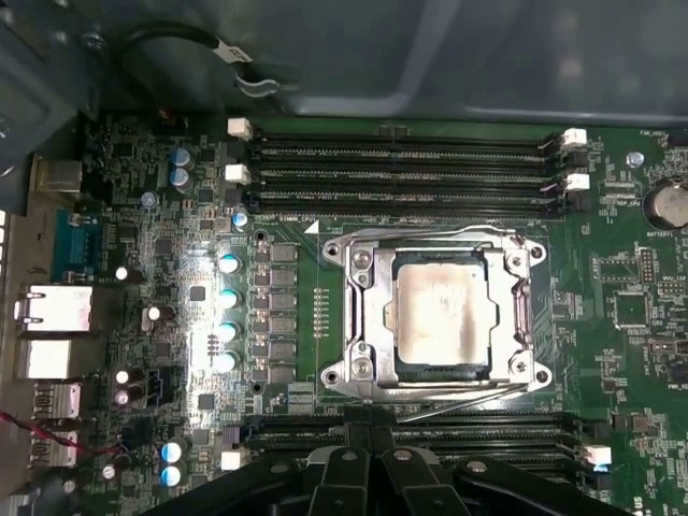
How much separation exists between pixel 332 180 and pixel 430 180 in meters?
0.046

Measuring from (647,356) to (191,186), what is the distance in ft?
0.741

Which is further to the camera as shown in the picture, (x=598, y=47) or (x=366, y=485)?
(x=598, y=47)

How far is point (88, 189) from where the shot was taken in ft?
0.566

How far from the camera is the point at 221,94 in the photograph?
184mm

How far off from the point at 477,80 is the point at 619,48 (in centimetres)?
5.0

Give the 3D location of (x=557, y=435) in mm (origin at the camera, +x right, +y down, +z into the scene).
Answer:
(95, 76, 187)

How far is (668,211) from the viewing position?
0.654 ft

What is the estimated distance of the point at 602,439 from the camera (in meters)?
0.177

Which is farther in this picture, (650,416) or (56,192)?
(650,416)

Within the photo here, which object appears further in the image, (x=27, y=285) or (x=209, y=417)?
(x=209, y=417)

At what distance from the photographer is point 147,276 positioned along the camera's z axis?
0.620 ft

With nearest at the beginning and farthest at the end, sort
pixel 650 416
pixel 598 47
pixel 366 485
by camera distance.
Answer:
pixel 366 485 < pixel 598 47 < pixel 650 416

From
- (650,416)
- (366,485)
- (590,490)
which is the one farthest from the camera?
(650,416)

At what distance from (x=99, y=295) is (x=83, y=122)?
88 millimetres

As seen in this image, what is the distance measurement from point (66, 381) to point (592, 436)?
0.703 ft

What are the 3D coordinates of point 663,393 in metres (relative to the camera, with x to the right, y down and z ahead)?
(0.150, 0.060, 0.196)

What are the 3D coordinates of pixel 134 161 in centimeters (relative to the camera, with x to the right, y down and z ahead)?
(-9.5, -4.7, 19.5)

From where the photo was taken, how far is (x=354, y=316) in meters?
0.188

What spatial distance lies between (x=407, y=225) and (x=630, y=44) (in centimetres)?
10.5

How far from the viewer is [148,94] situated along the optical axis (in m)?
0.176

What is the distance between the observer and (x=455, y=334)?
0.186 m

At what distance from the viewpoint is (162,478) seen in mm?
172
